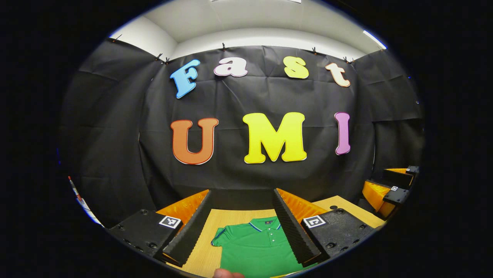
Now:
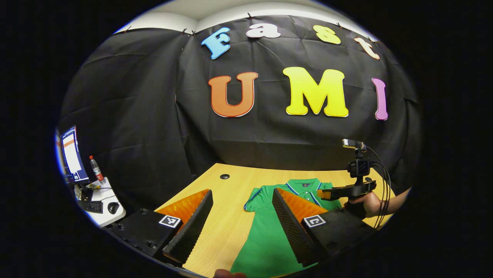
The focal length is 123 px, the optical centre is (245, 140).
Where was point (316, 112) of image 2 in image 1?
[273, 159]
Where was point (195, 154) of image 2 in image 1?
[159, 195]
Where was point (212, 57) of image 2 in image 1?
[177, 96]
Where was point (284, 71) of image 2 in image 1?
[244, 118]
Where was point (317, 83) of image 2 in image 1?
[276, 130]
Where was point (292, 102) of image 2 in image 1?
[250, 152]
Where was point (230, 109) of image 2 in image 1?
[190, 156]
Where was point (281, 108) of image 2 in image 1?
[240, 157]
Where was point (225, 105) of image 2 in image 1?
[185, 152]
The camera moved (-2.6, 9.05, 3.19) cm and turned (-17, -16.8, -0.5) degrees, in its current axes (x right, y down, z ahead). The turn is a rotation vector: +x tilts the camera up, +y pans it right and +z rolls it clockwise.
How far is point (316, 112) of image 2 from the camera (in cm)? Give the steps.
Same point in image 1: (273, 159)
Lens distortion: too large to triangulate
Estimated depth ~ 51.4 cm
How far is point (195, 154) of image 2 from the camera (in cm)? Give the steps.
Same point in image 1: (159, 195)
Lens distortion: too large to triangulate
Estimated depth ~ 79.5 cm
